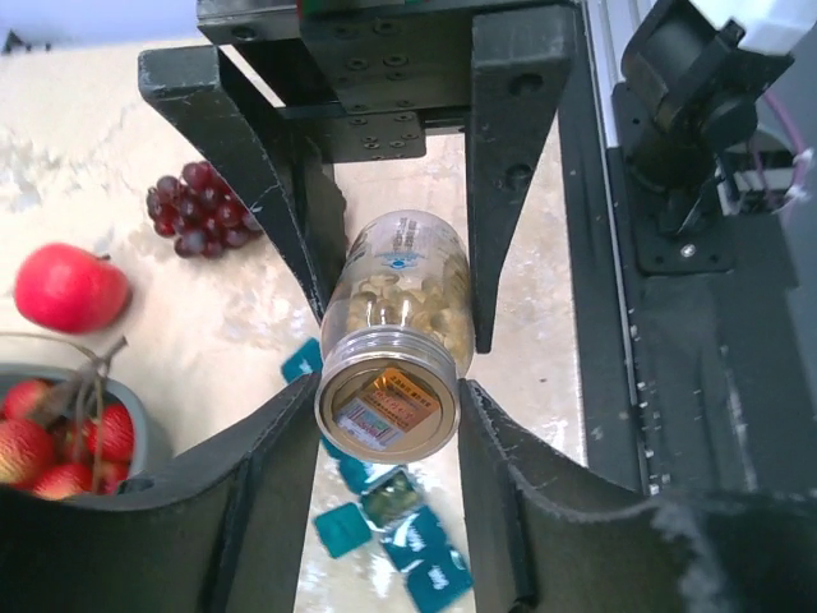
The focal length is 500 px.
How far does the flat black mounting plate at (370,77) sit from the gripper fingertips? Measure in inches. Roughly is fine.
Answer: About 3 in straight-line.
